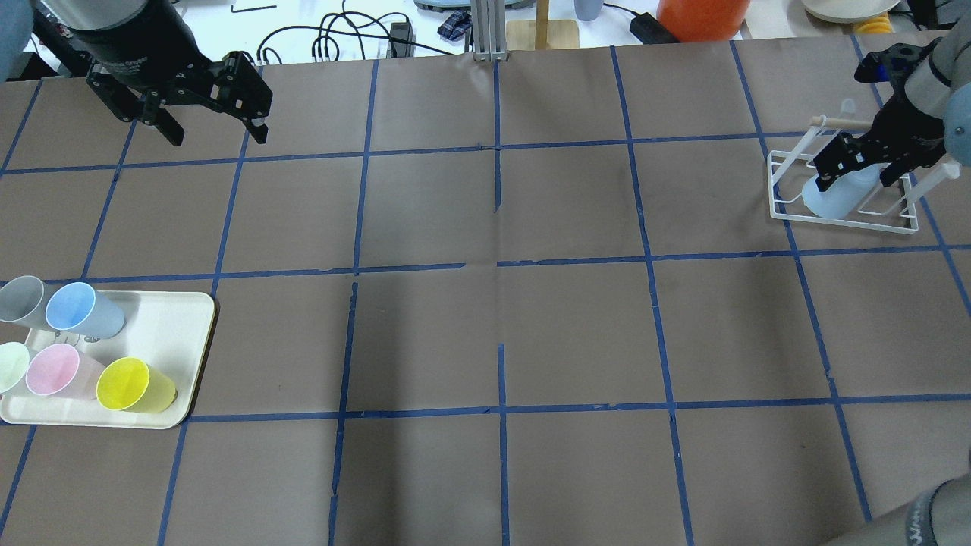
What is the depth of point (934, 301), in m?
0.822
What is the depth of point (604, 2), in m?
1.208
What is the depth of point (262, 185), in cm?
98.3
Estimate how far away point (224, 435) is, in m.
0.791
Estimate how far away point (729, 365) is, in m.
0.797
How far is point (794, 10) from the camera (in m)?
1.181
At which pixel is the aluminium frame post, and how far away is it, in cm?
(488, 17), 97.2 cm
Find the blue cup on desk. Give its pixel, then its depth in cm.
(586, 10), 117.8 cm
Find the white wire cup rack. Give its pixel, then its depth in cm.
(785, 169), 88.4 cm
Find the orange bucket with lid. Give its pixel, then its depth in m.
(690, 21), 1.099 m
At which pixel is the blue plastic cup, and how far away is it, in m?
(79, 309), 0.852 m
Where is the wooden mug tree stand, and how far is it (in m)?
(544, 32), 1.150 m
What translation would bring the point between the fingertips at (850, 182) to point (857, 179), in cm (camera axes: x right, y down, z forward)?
0.0, -0.2, -1.4
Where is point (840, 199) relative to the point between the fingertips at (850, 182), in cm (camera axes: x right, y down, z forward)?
-0.4, 2.1, 1.6
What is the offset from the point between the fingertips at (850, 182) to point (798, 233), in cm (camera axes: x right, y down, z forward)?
0.0, 6.4, 12.6
